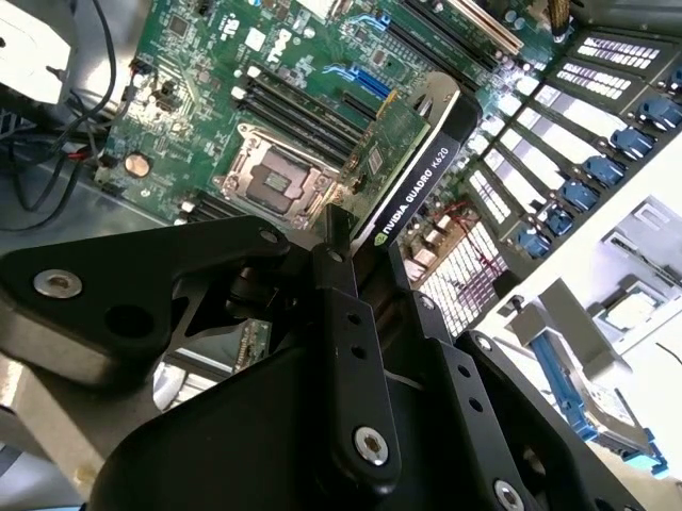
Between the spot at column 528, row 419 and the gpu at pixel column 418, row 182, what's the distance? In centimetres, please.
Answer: 7.0cm
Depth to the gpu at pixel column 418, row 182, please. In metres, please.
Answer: 0.127m
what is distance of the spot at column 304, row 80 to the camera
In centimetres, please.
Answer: 33.9cm
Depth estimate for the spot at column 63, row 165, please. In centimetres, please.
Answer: 37.2cm
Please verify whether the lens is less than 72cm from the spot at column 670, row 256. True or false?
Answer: True
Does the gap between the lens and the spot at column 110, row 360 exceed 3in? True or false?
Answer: False
